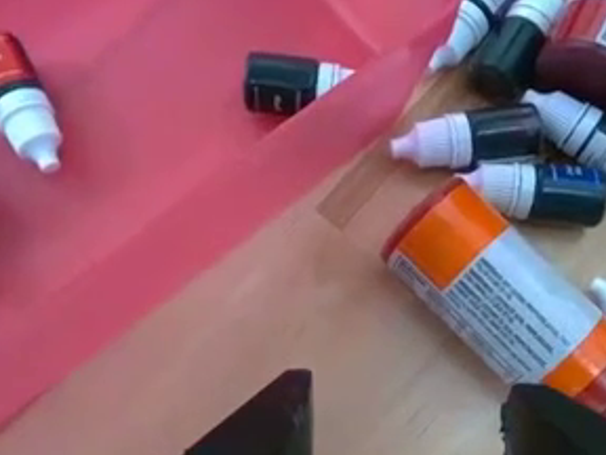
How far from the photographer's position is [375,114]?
8.39 inches

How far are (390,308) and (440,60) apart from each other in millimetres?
87

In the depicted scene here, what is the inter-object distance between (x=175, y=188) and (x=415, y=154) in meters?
0.080

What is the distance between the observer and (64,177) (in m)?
0.235

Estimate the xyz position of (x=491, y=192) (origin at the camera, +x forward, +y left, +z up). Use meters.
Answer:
(0.210, -0.059, 0.011)

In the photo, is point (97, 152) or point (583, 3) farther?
point (97, 152)

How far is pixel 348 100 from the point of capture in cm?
18.9

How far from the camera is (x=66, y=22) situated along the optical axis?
254 millimetres

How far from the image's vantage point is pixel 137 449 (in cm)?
20.6

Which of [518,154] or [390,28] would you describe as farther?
[390,28]

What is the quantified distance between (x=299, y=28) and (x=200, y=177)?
6.5cm

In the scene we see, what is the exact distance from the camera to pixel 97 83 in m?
0.245

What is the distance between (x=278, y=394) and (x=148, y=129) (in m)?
0.163

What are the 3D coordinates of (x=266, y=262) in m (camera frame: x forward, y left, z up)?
(0.222, 0.011, -0.012)

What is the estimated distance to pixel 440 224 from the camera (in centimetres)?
19.0

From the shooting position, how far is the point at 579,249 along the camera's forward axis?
21.8 cm

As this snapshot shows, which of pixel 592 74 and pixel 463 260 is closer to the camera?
pixel 463 260
